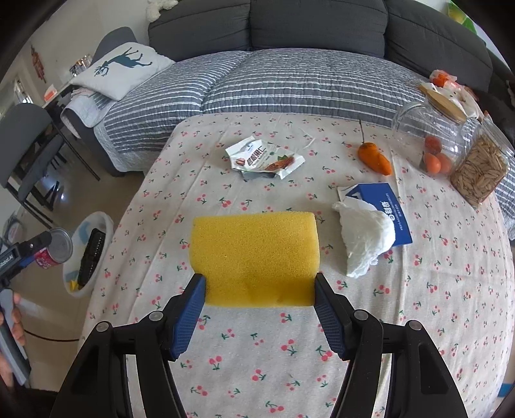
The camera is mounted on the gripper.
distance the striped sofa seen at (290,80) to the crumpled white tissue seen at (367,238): 37.2cm.
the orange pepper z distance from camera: 23.9cm.
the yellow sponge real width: 7.9cm.
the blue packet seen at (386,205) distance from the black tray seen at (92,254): 45.9cm.
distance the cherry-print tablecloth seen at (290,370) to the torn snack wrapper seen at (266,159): 26.9cm.
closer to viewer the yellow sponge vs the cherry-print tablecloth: The yellow sponge.
